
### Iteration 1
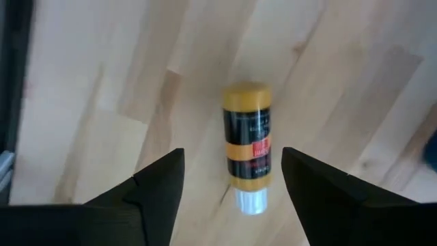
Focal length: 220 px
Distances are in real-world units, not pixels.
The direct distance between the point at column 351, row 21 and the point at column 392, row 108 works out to 7.9 centimetres.
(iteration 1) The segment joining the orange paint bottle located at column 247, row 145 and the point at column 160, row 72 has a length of 8.3 centimetres.
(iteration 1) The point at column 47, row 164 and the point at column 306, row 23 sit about 23.4 centimetres from each other.

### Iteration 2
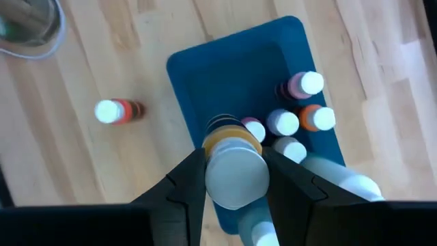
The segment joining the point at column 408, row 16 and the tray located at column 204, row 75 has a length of 34.0 centimetres.
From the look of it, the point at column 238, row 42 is 31.1 centimetres from the camera.
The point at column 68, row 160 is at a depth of 35.4 centimetres.
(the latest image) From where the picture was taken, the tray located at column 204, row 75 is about 35.1 centimetres away.
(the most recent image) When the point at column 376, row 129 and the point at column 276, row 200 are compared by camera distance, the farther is the point at column 376, row 129.
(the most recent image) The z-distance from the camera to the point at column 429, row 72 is 35.7 centimetres.
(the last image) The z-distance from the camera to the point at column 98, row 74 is 34.9 centimetres.
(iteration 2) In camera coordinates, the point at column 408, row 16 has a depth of 35.2 centimetres.
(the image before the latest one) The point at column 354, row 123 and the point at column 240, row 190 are 11.0 centimetres apart.
